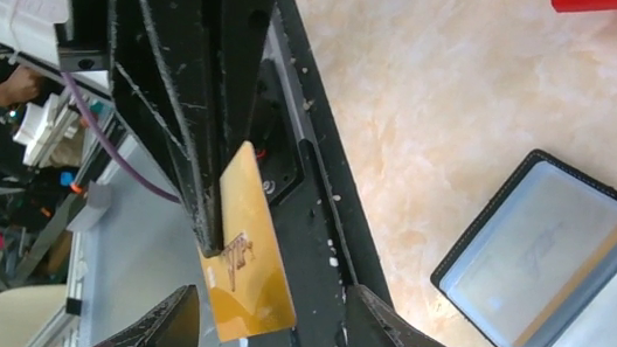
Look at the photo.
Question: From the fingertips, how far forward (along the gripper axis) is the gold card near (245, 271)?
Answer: 0.6 inches

